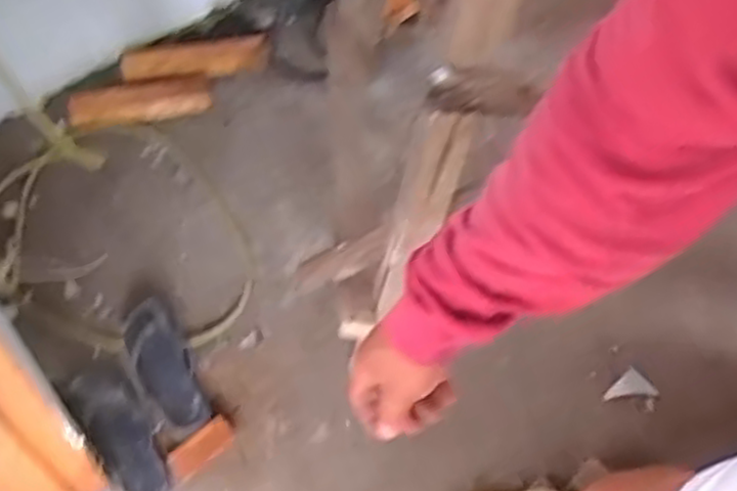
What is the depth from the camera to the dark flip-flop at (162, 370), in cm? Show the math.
Edges: (141, 300), (189, 431)
Physical span across the view ≈ 23.1 cm
Apparent span = √((189 - 141)² + (431 - 300)²) = 140 px
Focal length ≈ 760 px
Distance = focal length × physical span / apparent span = 760 × 23.1 / 140 = 125.4 cm
